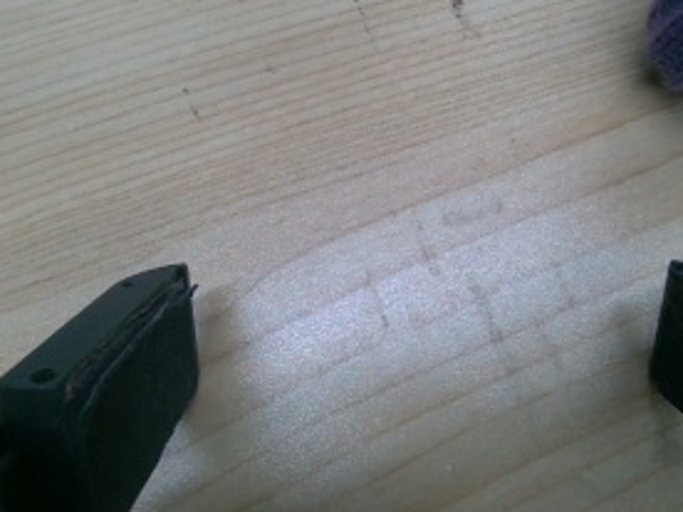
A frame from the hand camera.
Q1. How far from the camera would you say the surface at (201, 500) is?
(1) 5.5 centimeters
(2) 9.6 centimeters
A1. 2

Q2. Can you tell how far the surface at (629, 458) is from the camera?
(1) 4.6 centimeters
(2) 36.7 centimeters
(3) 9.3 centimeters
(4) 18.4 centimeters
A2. 3

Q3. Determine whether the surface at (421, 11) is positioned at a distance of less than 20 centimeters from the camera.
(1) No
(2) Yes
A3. 2

